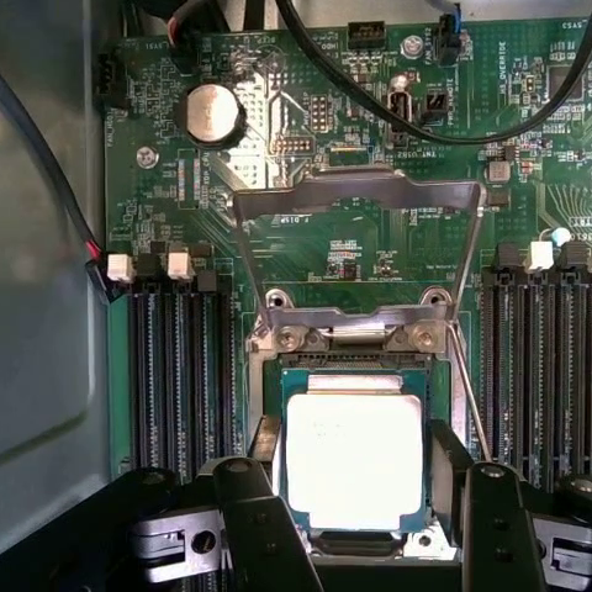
Q: Do you know how wide the coin battery located at <210, 114> is (cm)? A rough figure will do. Just the number.
A: 2
Q: Estimate the true distance between the cpu located at <353, 463> and the coin battery located at <210, 114>. (in cm) A rough figure will do. Just the number.
A: 13
Q: How far does the camera sit from the coin battery located at <210, 114> (cm)? A rough figure will do. Just the number.
A: 17
